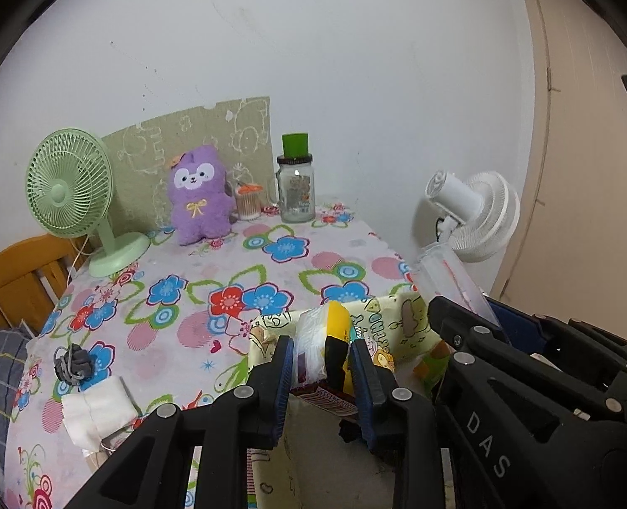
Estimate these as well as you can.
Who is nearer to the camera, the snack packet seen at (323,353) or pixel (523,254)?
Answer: the snack packet seen at (323,353)
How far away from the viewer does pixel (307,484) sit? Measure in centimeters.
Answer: 13.7cm
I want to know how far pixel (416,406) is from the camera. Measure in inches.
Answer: 2.4in
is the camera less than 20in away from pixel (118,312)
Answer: yes
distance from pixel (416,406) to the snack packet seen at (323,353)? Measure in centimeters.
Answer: 4.7cm
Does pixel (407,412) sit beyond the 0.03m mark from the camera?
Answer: yes
